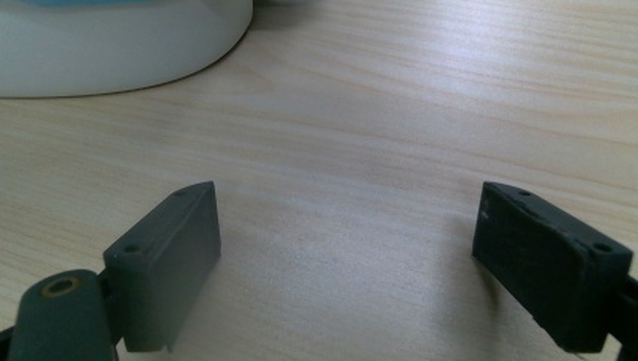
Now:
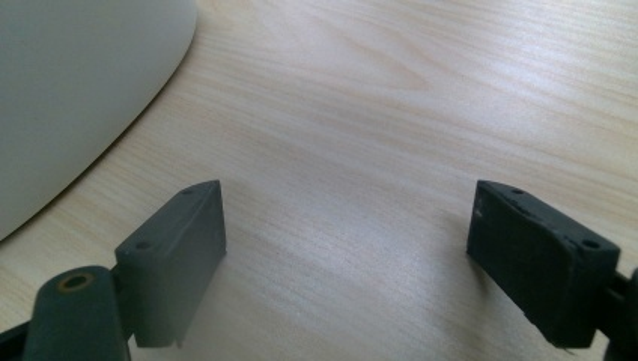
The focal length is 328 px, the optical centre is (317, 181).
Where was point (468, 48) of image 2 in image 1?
[319, 42]
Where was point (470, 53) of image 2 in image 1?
[321, 46]
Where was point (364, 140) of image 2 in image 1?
[208, 152]
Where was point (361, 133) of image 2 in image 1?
[206, 144]
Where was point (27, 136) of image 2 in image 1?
out of view
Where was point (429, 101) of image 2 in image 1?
[277, 101]
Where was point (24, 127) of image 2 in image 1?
out of view
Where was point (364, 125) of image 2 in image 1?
[209, 136]
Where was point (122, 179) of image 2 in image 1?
out of view
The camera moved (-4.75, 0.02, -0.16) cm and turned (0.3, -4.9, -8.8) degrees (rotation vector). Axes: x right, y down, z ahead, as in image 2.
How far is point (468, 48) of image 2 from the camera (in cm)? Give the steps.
In image 1: (319, 42)
Lens distortion: small
Without the rotation = (319, 42) rotated by (-0.3, 4.9, 8.8) degrees = (368, 47)
Shift in x = 368 - 468 = -100 px
Pixels from centre = 368 - 317 = 51 px
Depth = (focal length * move right - pixels from centre * move ahead) / shift = (328 * (-4.75) - 51 * (-0.16)) / (-100) = (-1558 - (-8.16)) / (-100) = -1549.84 / (-100) = 15.5 cm
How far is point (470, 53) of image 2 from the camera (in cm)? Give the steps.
In image 1: (321, 46)
Lens distortion: small
Without the rotation = (321, 46) rotated by (-0.3, 4.9, 8.8) degrees = (370, 51)
Shift in x = 370 - 470 = -100 px
Pixels from centre = 370 - 317 = 53 px
Depth = (focal length * move right - pixels from centre * move ahead) / shift = (328 * (-4.75) - 53 * (-0.16)) / (-100) = (-1558 - (-8.48)) / (-100) = -1549.52 / (-100) = 15.5 cm
